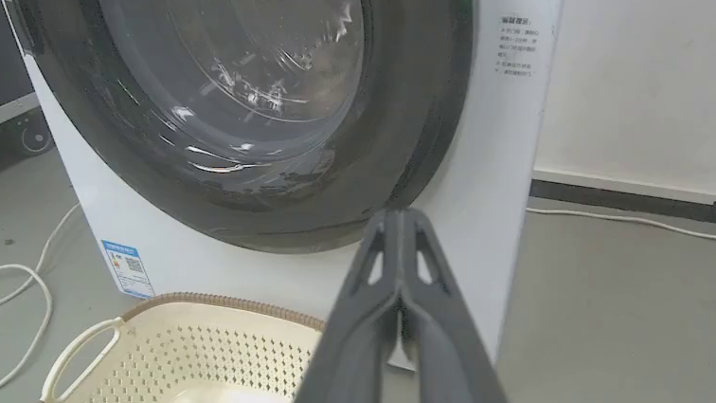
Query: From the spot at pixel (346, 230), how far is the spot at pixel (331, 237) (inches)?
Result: 0.8 in
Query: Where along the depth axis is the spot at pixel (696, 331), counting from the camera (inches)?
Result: 27.4 in
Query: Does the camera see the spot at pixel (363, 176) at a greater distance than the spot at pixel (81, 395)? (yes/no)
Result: no
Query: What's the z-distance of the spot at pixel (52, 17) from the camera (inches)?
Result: 19.6 in
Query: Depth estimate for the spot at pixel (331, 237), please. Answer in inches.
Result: 19.2 in
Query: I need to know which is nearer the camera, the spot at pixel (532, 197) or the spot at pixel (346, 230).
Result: the spot at pixel (346, 230)
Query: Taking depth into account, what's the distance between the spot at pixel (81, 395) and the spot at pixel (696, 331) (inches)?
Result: 33.9 in
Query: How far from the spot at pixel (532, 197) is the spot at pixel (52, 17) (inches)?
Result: 35.6 in
